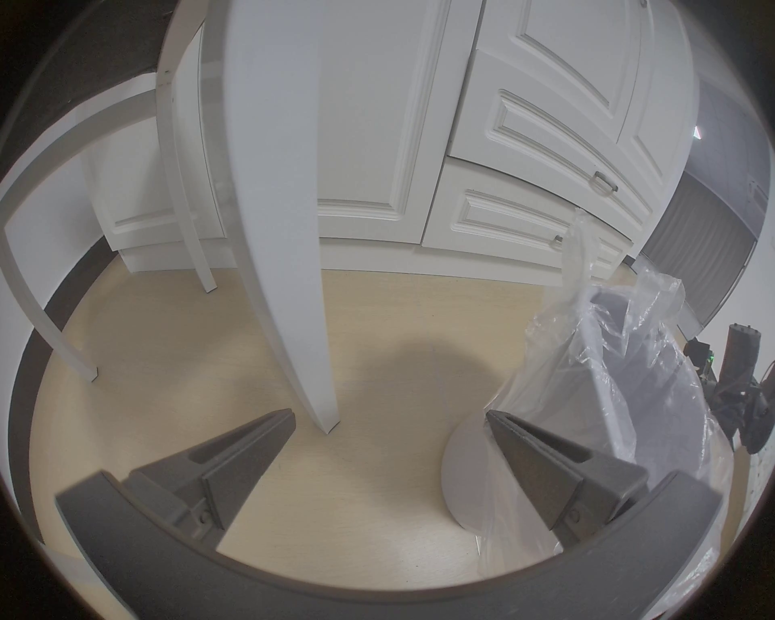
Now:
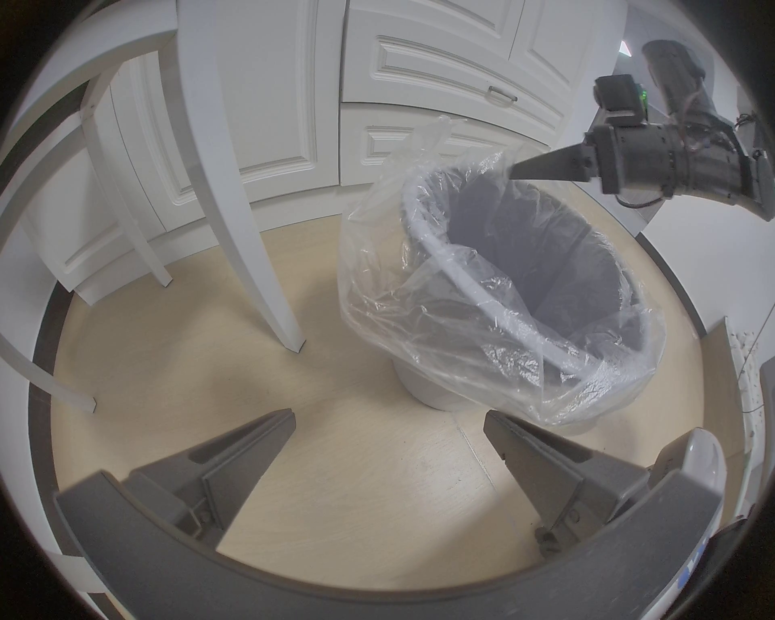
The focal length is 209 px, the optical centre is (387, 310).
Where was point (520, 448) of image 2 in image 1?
on the gripper
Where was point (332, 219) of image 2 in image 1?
[401, 277]
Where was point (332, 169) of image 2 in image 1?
[417, 226]
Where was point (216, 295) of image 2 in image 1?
[255, 327]
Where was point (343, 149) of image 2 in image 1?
[434, 208]
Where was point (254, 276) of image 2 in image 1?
[304, 382]
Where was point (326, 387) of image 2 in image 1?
[348, 485]
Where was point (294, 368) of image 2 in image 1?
[317, 450]
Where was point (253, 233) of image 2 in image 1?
[319, 334]
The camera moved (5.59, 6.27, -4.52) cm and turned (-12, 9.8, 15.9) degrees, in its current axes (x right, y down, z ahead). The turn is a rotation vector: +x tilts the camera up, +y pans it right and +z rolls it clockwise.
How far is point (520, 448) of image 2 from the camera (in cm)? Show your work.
In image 1: it moves with the camera, so can't triangulate
Depth by eye ≈ 6.1 cm
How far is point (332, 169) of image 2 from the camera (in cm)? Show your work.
In image 1: (417, 226)
Lens distortion: too large to triangulate
Depth by eye ≈ 38.9 cm
